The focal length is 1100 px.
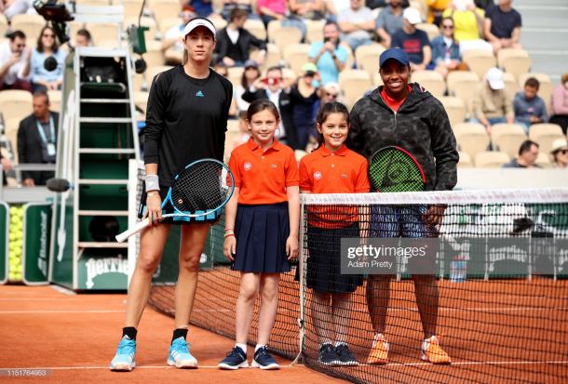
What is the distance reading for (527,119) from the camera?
1869 cm

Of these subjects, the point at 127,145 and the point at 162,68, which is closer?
the point at 127,145

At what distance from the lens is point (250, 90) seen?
53.5 ft

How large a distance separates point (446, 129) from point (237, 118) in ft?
30.7

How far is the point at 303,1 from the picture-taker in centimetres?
2011

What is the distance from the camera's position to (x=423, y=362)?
24.1 feet

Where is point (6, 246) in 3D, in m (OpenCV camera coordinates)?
(-3.32, 0.66, 13.12)

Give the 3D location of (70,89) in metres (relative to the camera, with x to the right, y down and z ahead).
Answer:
(-2.48, -1.19, 12.73)

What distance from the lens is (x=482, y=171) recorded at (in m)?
14.5

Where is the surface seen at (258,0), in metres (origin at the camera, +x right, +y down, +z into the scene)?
(-0.46, -3.43, 19.59)

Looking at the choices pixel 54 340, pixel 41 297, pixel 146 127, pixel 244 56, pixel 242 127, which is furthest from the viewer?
pixel 244 56

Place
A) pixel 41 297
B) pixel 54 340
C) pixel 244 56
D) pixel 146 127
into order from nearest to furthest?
pixel 146 127, pixel 54 340, pixel 41 297, pixel 244 56

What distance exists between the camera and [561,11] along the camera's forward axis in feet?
77.2

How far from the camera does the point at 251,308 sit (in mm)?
7281

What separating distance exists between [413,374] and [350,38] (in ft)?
43.6

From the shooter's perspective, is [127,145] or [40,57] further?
[40,57]

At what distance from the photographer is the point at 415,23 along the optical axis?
18.2 m

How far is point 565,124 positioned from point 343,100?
13.8 feet

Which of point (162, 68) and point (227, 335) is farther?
point (162, 68)

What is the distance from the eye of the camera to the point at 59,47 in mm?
16438

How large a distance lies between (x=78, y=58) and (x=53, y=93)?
374 centimetres

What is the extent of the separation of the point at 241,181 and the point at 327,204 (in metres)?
0.59

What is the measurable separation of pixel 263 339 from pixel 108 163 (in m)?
5.81
